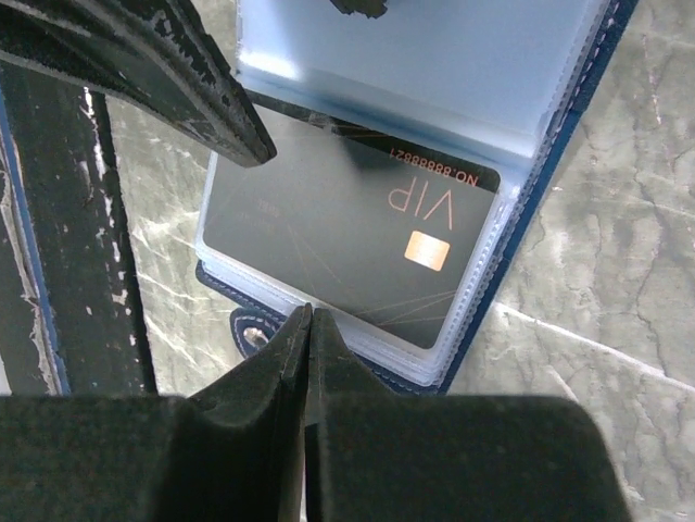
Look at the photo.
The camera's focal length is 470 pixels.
closest between the spot at pixel (261, 309) and the spot at pixel (657, 230)	The spot at pixel (657, 230)
Euclidean distance the spot at pixel (261, 309) to the spot at pixel (657, 230)	0.117m
the spot at pixel (667, 132) z-depth	0.116m
d(the spot at pixel (533, 322), the spot at pixel (408, 281))	0.040m
distance the spot at pixel (413, 147) to the spot at pixel (480, 120)	0.018m
